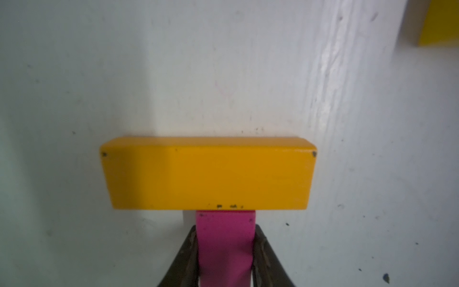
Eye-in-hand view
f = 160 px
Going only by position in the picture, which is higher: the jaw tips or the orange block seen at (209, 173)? the orange block seen at (209, 173)
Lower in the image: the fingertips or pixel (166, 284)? pixel (166, 284)
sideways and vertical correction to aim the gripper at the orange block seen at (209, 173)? 0.8 cm left, 4.5 cm up
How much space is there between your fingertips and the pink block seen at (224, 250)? ~1.4 cm
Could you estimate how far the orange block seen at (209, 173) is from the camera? ~6.9 cm
